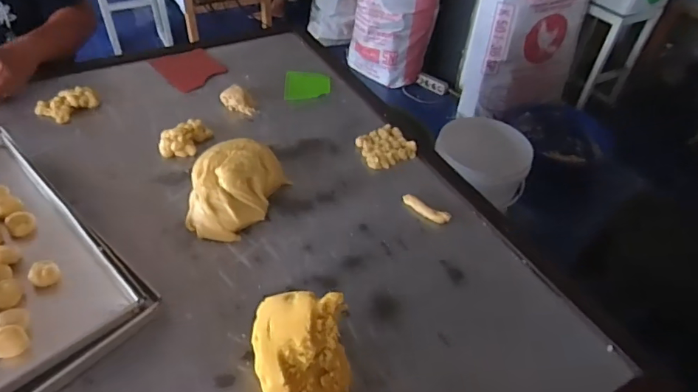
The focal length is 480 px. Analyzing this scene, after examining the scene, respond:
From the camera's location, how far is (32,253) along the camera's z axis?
2.294ft

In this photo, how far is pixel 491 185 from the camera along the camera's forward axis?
1.609 metres

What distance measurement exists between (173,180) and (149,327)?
29.7 centimetres

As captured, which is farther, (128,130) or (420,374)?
(128,130)

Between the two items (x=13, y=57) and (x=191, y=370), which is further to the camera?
(x=13, y=57)

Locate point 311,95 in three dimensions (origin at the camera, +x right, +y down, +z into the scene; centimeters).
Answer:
(-9.0, -23.9, 112.1)

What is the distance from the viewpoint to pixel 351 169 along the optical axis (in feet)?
3.029

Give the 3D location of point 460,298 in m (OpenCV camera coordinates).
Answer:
(0.170, 0.155, 0.732)

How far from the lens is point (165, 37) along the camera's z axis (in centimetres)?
250.5

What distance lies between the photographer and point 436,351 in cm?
68.3

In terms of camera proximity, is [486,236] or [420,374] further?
[486,236]

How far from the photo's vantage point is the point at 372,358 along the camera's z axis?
65.9 centimetres

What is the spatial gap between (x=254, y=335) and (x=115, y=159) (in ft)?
1.730

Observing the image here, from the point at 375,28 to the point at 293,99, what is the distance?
4.540 ft

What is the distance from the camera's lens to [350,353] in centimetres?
66.7

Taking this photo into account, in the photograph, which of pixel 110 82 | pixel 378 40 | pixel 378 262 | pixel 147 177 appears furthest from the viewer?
pixel 378 40

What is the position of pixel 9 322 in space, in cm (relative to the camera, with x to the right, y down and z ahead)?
(-43.4, 16.1, 60.1)

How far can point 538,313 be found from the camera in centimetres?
70.3

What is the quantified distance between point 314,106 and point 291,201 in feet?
1.028

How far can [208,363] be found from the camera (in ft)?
2.069

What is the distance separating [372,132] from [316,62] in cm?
32.7

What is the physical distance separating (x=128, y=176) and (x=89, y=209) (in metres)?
0.101

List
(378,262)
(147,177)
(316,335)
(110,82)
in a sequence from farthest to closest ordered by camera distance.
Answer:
(110,82) → (147,177) → (378,262) → (316,335)
